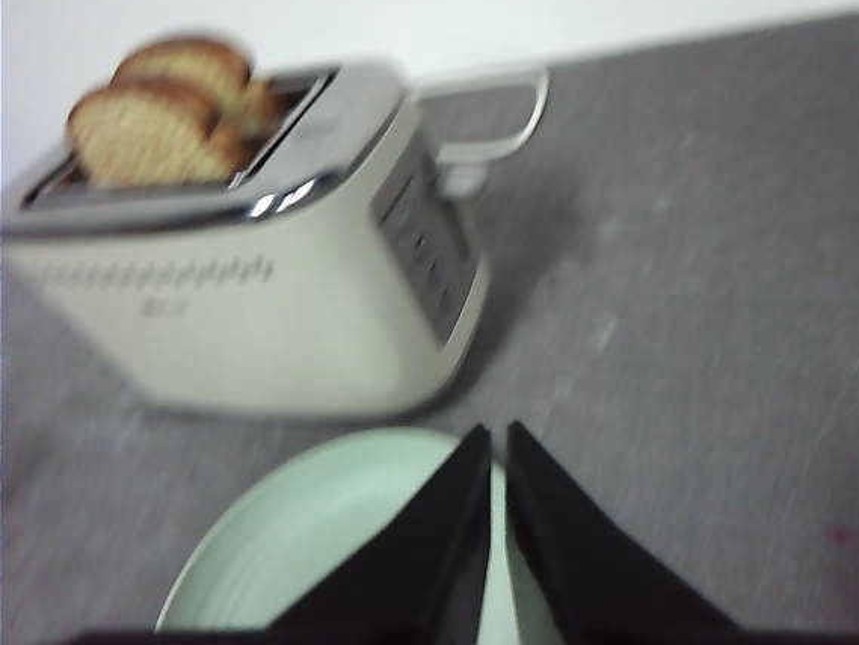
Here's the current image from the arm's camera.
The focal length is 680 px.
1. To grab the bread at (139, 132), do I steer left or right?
My answer: left.
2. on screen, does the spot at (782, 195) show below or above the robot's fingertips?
In the frame, the spot at (782, 195) is above the robot's fingertips.
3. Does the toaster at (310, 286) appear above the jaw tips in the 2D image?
Yes.
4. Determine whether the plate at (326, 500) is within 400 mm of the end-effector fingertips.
Yes
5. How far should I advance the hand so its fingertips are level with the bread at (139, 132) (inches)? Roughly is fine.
10 in along the approach axis.
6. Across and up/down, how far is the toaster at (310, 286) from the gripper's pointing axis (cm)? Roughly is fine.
It's 9 cm left and 5 cm down.
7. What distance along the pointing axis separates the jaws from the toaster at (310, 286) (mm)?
Close to 204 mm.
